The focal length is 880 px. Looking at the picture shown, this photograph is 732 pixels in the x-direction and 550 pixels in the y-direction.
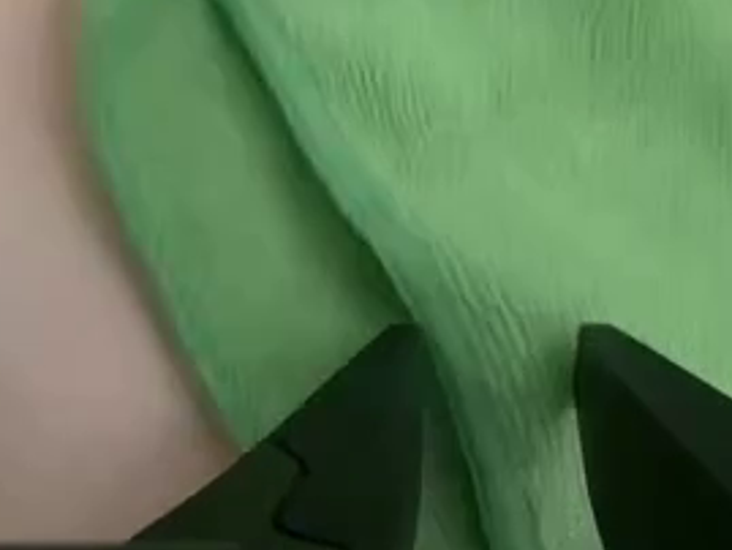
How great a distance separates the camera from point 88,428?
0.104 metres

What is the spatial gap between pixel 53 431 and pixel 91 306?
0.015 meters

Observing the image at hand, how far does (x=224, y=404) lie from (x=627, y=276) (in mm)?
70

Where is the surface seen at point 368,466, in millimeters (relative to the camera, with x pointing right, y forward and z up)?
(0, 71, -15)

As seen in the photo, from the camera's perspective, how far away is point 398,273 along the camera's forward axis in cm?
12.0

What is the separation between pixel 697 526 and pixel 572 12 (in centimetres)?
10.4

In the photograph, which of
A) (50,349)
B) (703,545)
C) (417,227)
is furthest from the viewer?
(417,227)

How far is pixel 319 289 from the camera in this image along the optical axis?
0.118m

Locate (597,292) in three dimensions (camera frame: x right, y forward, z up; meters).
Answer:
(0.037, 0.139, -0.003)

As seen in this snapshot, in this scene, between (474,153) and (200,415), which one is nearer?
(200,415)

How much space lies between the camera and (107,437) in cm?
10.5

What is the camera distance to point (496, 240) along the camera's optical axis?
0.432ft

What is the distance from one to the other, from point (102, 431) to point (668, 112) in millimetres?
108

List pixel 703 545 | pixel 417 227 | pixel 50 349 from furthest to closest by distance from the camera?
pixel 417 227, pixel 50 349, pixel 703 545

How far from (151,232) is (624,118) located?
0.085 meters

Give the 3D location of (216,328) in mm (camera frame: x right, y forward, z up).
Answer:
(-18, 111, -6)

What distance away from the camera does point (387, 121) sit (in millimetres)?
128

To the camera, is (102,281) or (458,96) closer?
(102,281)

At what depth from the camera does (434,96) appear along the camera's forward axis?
0.133 meters

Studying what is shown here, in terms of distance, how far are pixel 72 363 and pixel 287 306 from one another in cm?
2.7

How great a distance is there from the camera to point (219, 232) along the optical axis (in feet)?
0.373

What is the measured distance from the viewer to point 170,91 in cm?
11.5

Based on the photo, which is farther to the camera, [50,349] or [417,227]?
[417,227]
